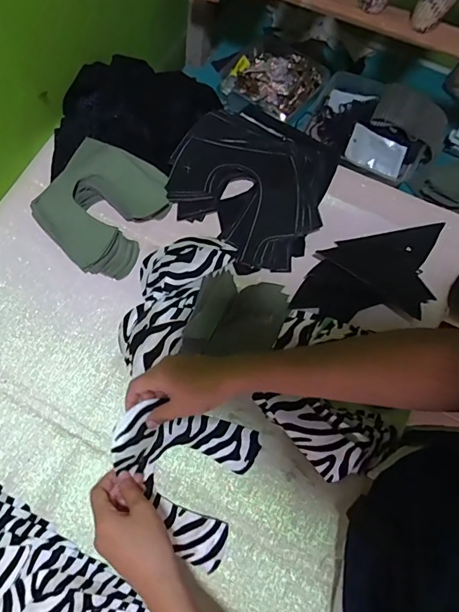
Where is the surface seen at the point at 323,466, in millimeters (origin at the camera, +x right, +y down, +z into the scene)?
(100, 182, 526)

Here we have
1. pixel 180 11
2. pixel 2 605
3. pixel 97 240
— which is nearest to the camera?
pixel 2 605

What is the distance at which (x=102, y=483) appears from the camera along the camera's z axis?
1.409 feet

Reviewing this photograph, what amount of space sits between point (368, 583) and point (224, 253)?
0.39 metres

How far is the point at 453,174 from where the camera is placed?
0.84 meters

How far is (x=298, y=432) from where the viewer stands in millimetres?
523

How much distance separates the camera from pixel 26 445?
480mm

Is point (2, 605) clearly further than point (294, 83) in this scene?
No

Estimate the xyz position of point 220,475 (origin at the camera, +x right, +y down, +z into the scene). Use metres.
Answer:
(-0.016, 0.193, 0.507)

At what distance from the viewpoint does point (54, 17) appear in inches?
20.96

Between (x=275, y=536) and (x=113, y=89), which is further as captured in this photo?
(x=113, y=89)

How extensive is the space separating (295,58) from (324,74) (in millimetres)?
63

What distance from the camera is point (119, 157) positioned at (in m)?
0.57

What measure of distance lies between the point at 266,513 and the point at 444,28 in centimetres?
66.3

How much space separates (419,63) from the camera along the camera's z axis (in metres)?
0.97

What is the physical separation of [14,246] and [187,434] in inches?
13.50

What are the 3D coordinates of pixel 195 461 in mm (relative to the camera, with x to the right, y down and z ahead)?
(-45, 178, 506)

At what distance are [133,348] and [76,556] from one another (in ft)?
0.76

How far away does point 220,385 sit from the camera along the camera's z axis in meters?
0.43

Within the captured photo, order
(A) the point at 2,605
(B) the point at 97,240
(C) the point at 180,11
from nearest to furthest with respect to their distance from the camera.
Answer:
(A) the point at 2,605 < (B) the point at 97,240 < (C) the point at 180,11

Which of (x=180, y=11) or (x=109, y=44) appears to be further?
(x=180, y=11)

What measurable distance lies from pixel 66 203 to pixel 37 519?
1.276 ft

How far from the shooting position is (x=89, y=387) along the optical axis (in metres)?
0.51
